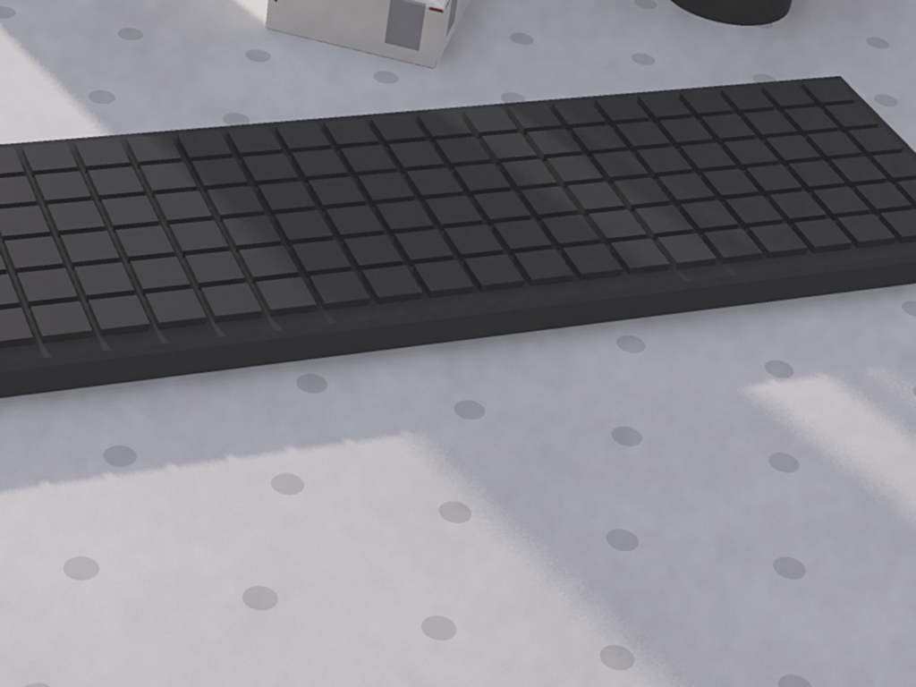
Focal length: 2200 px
Operator: Guess how far the keyboard at (437, 226) is from the lens.
[A] 78 centimeters
[B] 41 centimeters
[C] 151 centimeters
Robot: [A]
Operator: Estimate the distance from the camera to the surface at (418, 264).
[A] 24 centimeters
[B] 43 centimeters
[C] 76 centimeters
Robot: [C]
Operator: Please tell me the depth of the surface at (394, 346) as seen from the camera.
[A] 156 centimeters
[B] 74 centimeters
Robot: [B]
Operator: How do the surface at (838, 574) and the surface at (780, 270) compare, which is closer to the camera?
[A] the surface at (838, 574)
[B] the surface at (780, 270)
Robot: [A]
Operator: The surface at (838, 574) from the keyboard at (437, 226), distance?
[A] 9 centimeters
[B] 20 centimeters
[C] 14 centimeters
Robot: [B]
Operator: Range to the surface at (229, 258)?
[A] 74 centimeters
[B] 16 centimeters
[C] 35 centimeters
Robot: [A]
Operator: How far is it from the surface at (394, 346) over to the surface at (229, 258)?
[A] 4 centimeters
[B] 17 centimeters
[C] 10 centimeters
[D] 6 centimeters
Robot: [D]
